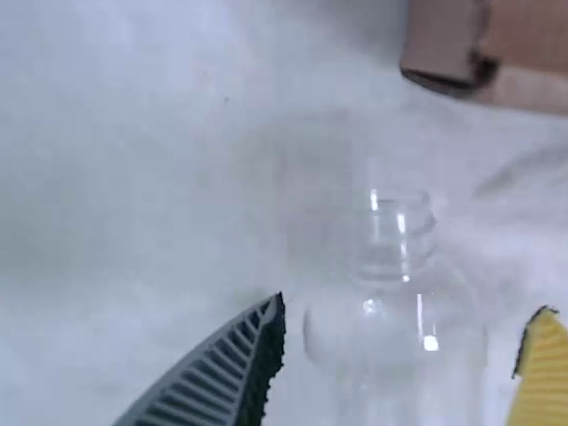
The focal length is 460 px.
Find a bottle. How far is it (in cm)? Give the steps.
Location: (395, 334)
Edge pixels: (303, 334), (485, 334)
Size in the image = 485 - 303 = 182 px
True size: about 5.3 cm
Distance = focal length * true size / size in the image = 460 * 5.3 / 182 = 13.4 cm
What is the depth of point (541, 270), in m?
0.127
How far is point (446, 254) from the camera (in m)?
0.125
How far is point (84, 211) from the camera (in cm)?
12.0
